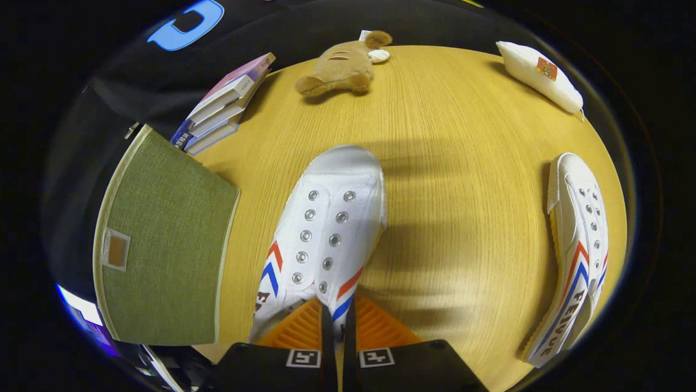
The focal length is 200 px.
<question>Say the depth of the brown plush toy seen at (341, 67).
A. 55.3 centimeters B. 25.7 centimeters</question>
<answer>B</answer>
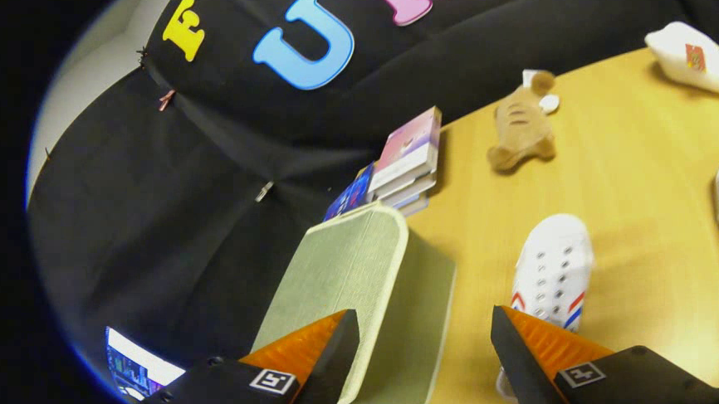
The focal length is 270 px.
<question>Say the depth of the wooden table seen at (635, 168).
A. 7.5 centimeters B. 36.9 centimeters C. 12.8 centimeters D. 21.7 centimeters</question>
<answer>D</answer>
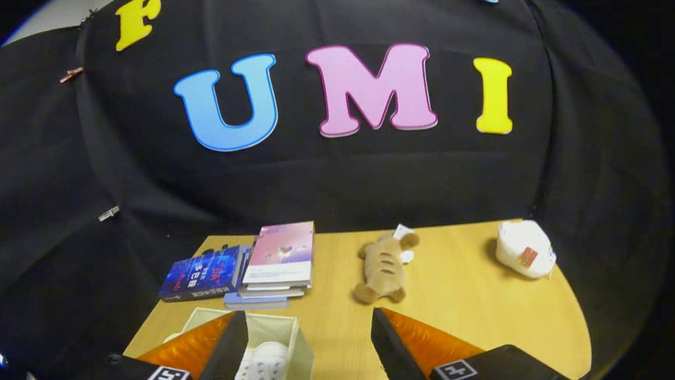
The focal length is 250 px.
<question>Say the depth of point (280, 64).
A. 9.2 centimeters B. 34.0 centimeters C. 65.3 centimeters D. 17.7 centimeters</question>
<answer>C</answer>
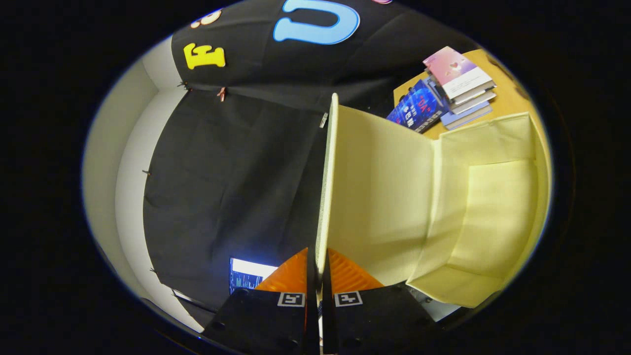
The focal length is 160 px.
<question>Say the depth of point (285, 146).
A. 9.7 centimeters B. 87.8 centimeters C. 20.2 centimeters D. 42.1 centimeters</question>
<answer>B</answer>
